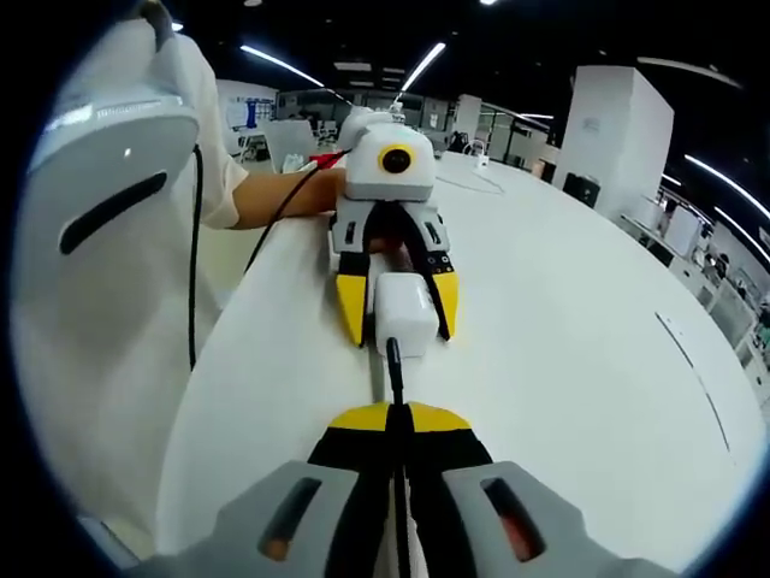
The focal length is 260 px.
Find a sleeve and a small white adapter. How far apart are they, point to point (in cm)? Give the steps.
Sleeve: pixel (223, 174), depth ≈ 26.0 cm
Small white adapter: pixel (404, 312), depth ≈ 15.5 cm
Difference in the image plane ≈ 30.3 cm
Depth difference = 26.0 − 15.5 = 10.5 cm
Straight-line distance = √(difference in the image plane² + depth difference²) = √(30.3² + 10.5²) = 32.1 cm
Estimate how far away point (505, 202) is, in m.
0.56
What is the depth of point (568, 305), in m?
0.24
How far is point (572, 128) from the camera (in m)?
2.16
